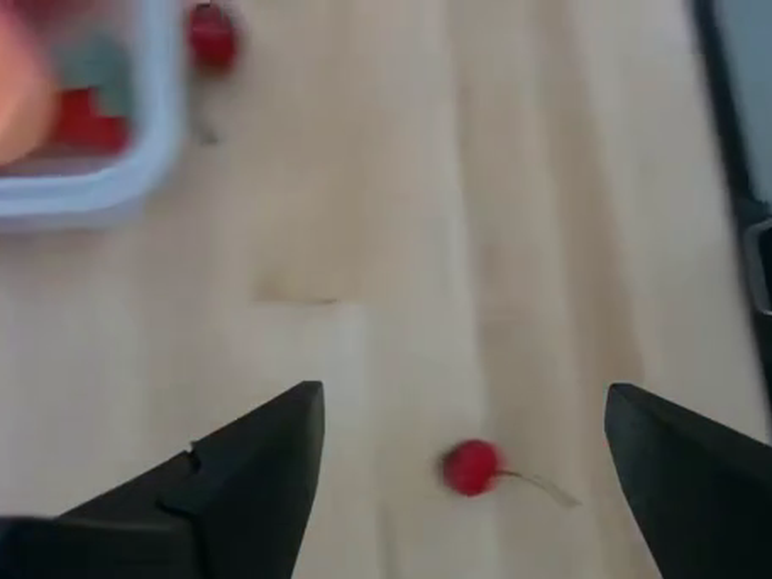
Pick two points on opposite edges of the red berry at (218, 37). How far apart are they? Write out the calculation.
True span ≈ 1.9 cm
Edges: (188, 37), (237, 37)
Apparent span = 237 − 188 = 49 px
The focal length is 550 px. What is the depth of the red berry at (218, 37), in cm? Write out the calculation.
Distance = focal length × true span ÷ apparent span = 550 × 1.9 ÷ 49 = 21.3 cm
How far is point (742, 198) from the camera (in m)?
0.28
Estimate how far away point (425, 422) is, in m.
0.22
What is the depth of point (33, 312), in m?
0.19
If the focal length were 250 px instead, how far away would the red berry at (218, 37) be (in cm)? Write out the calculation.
Distance = focal length × true span ÷ apparent span = 250 × 1.9 ÷ 49 = 9.7 cm
